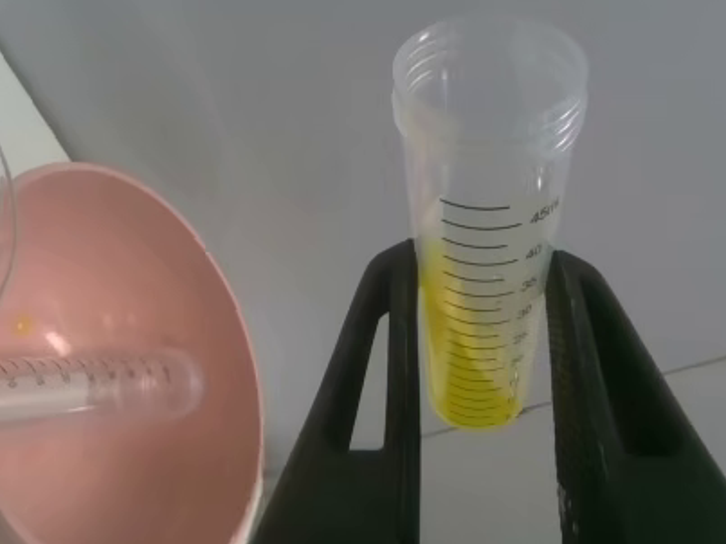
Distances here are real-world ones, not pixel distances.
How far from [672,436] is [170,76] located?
28.8 centimetres

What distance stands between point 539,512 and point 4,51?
446 millimetres

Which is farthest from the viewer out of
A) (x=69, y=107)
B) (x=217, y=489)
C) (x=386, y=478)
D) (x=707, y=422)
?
(x=707, y=422)

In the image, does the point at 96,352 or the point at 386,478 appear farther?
the point at 96,352

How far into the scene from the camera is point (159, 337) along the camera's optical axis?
273 mm

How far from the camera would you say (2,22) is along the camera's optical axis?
0.294 meters

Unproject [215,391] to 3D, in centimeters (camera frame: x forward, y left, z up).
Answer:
(27.3, 6.6, -5.5)

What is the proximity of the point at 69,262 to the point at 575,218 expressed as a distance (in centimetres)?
24.8

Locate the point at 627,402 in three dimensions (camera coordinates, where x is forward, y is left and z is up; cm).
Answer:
(8.3, -4.0, -2.0)

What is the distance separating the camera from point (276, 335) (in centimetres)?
37.1

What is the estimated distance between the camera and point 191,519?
23.4cm

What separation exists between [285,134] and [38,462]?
182mm

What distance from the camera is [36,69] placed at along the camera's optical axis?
30.3 centimetres

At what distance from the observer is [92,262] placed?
252 millimetres

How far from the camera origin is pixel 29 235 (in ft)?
0.742

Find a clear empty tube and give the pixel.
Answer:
(76, 388)

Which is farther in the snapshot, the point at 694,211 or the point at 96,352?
the point at 694,211

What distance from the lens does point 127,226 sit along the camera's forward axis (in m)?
0.251
